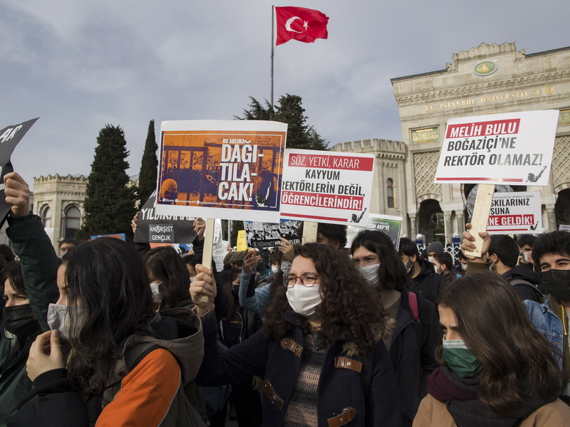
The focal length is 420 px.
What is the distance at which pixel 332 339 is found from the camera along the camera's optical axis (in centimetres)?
230

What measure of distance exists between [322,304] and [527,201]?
22.1ft

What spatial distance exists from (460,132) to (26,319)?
381 centimetres

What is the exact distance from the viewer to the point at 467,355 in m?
1.83

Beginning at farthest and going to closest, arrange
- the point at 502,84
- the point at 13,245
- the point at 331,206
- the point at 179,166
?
1. the point at 502,84
2. the point at 331,206
3. the point at 179,166
4. the point at 13,245

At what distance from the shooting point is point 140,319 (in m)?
1.78

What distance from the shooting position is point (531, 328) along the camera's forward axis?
5.91ft

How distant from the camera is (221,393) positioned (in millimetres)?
3720

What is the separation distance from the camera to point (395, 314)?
3.00m

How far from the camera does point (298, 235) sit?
6.39 m

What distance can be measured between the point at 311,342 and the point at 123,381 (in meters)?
1.14

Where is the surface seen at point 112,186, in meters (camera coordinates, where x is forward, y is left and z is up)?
(36.34, 14.90, 2.37)

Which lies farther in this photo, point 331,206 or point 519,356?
point 331,206

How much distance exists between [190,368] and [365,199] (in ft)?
11.7

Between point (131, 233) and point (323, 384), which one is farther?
point (131, 233)

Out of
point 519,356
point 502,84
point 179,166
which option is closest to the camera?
point 519,356

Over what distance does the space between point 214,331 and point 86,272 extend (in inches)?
33.7

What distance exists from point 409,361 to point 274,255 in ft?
14.4

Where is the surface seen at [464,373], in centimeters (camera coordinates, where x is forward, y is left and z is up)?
(184, -79, -71)

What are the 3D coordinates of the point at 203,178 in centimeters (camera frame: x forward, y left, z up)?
(296, 57, 25)

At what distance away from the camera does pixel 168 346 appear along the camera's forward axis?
1.68 m

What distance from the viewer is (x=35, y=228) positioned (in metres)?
2.23

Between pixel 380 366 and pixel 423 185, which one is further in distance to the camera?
pixel 423 185
